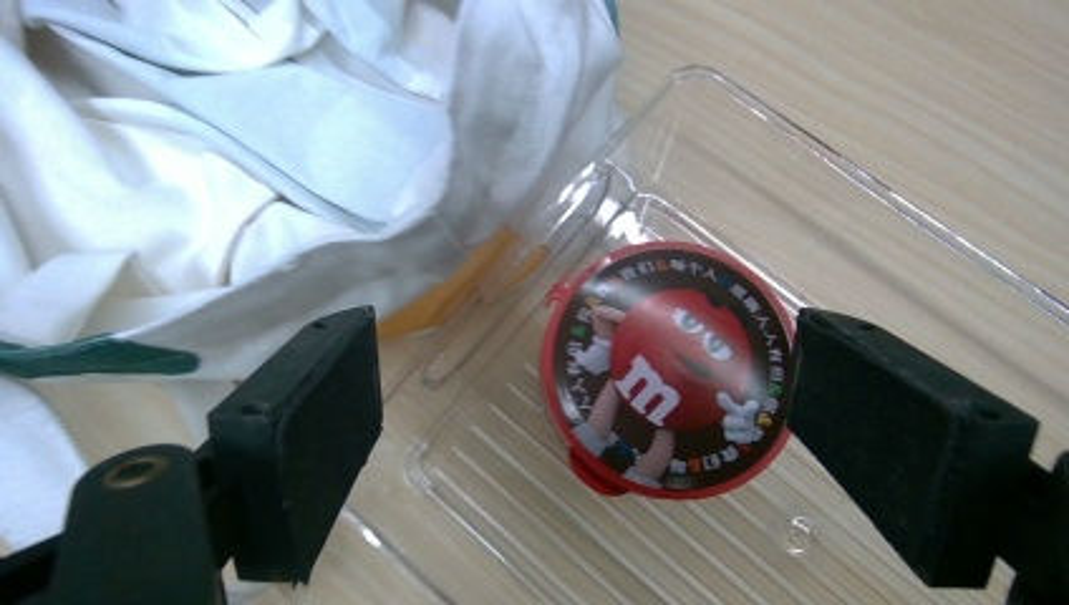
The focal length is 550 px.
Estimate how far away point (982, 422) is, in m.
0.062
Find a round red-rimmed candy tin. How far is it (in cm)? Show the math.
Location: (666, 346)
Edges: (668, 243), (668, 497)
Span in pixels = 497 - 243 = 254 px
Physical span ≈ 6.2 cm
Depth = focal length * physical span / span in pixels = 550 * 6.2 / 254 = 13.4 cm
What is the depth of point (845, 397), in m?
0.083
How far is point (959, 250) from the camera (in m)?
0.224
